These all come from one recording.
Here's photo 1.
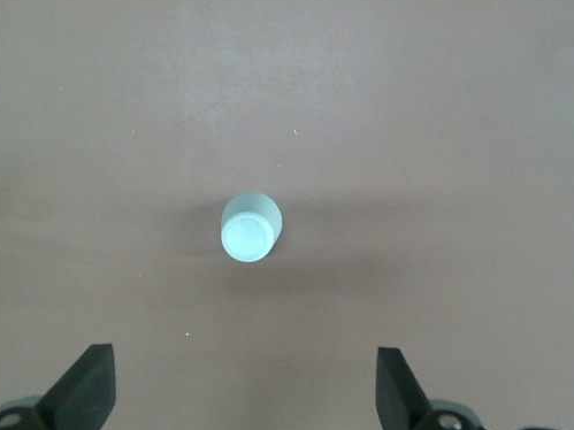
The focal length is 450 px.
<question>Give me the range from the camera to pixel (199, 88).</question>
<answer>The depth is 52.9 cm.</answer>
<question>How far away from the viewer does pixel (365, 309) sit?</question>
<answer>59.1 cm.</answer>
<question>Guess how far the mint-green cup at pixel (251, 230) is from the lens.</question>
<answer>Roughly 47.8 cm from the viewpoint.</answer>
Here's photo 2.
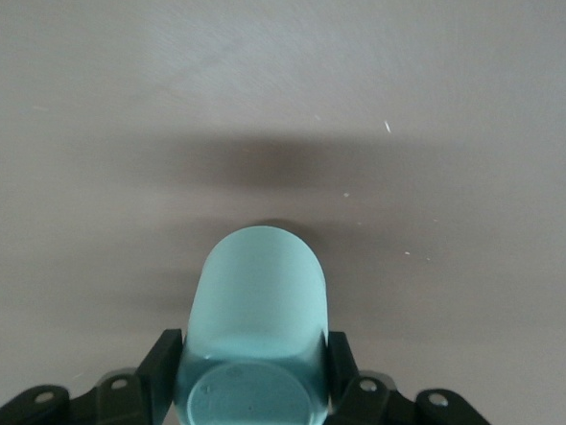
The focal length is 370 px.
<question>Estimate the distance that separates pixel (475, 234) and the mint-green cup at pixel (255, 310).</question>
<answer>Close to 15.6 cm.</answer>
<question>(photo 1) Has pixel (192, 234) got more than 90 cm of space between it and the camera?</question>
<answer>No</answer>
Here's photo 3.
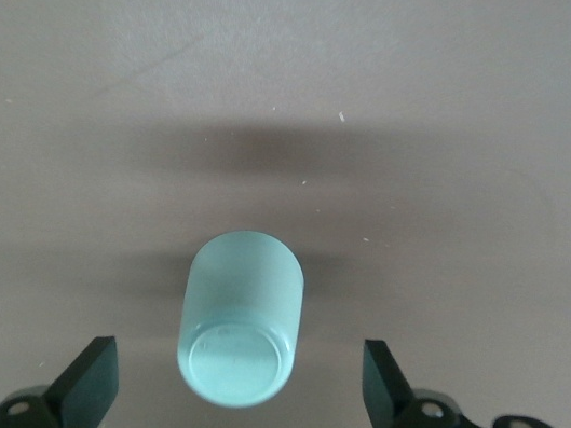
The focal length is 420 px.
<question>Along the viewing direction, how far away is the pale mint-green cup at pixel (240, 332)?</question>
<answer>Close to 19.1 cm.</answer>
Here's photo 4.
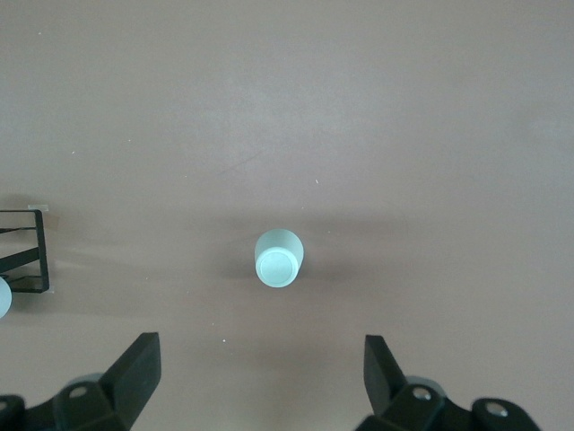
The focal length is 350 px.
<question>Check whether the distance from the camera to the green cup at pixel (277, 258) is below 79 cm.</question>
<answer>Yes</answer>
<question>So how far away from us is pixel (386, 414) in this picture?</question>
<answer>About 9.8 cm from the camera.</answer>
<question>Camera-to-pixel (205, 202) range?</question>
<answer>It's roughly 53.4 cm from the lens.</answer>
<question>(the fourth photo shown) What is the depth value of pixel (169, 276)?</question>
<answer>It's 55.3 cm away.</answer>
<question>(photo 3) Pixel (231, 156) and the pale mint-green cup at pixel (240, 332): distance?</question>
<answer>Somewhere around 10.9 cm.</answer>
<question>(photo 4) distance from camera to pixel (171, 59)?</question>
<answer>Its depth is about 50.0 cm.</answer>
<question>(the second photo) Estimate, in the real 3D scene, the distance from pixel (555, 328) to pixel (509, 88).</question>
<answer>About 16.4 cm.</answer>
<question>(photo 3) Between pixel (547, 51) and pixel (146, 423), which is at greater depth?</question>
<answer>I think pixel (146, 423).</answer>
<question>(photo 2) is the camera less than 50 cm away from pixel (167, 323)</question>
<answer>Yes</answer>
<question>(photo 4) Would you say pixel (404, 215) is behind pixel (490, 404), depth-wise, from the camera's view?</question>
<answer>Yes</answer>
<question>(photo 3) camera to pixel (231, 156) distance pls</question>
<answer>25.4 cm, roughly.</answer>
